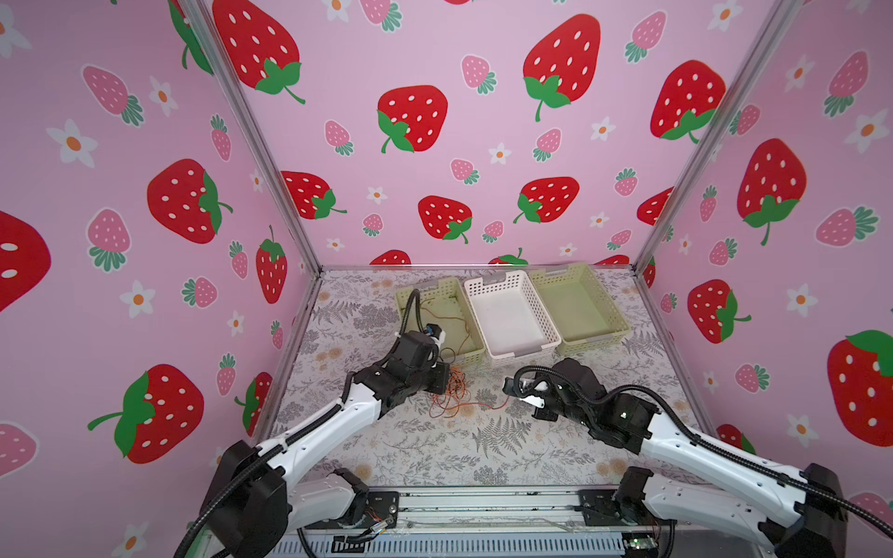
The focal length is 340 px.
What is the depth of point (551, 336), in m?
0.995
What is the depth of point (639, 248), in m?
1.212
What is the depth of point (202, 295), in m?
0.727
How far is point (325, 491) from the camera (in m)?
0.577
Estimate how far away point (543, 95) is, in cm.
83.6
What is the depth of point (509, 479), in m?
0.796
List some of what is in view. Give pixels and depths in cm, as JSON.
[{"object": "white perforated basket", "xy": [507, 314], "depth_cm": 109.0}]
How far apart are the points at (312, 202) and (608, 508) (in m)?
1.142
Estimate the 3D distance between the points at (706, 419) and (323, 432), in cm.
99.2
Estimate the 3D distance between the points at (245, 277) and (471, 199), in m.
0.668
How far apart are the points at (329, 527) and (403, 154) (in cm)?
92.7
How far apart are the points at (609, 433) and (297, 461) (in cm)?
45.9
